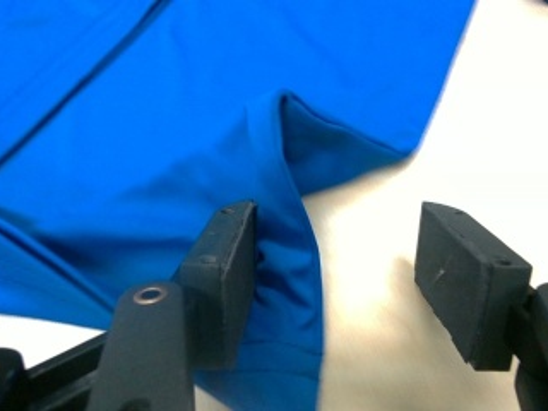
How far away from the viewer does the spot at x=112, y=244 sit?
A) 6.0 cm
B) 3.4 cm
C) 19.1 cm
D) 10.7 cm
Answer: D) 10.7 cm
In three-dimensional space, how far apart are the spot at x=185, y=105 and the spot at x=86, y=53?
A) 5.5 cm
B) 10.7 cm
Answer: A) 5.5 cm
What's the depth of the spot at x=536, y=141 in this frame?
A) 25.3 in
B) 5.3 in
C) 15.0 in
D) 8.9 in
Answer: B) 5.3 in
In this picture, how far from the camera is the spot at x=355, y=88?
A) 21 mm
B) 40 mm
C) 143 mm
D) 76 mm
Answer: C) 143 mm
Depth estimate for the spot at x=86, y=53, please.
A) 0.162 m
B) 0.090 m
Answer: A) 0.162 m
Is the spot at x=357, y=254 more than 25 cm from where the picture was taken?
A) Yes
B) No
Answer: B) No
